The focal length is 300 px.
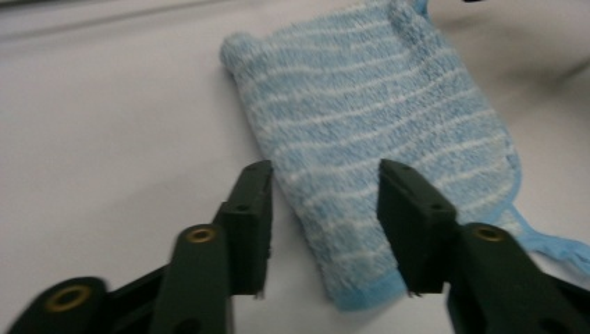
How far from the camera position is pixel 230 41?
166 millimetres

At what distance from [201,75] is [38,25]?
0.303 ft

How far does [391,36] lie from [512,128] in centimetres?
10.6

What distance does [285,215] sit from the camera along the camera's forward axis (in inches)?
5.61

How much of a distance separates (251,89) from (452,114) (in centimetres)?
11.2

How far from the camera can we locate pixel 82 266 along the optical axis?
116 mm

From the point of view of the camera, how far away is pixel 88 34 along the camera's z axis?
0.557 ft

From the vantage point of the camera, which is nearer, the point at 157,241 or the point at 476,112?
the point at 157,241

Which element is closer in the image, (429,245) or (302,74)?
(429,245)

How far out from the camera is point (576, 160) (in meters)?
0.202

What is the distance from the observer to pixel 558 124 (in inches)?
8.51

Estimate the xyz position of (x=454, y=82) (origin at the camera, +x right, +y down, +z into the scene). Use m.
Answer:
(0.093, -0.048, 0.173)

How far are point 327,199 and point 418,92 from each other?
0.295ft

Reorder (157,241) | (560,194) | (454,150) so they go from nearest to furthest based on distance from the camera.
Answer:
(157,241) → (454,150) → (560,194)

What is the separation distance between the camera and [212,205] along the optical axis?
0.138m

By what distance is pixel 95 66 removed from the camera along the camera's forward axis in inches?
6.33

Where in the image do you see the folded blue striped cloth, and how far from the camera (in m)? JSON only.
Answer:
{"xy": [379, 132], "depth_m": 0.158}

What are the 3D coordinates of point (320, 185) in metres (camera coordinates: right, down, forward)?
(0.012, 0.009, 0.135)
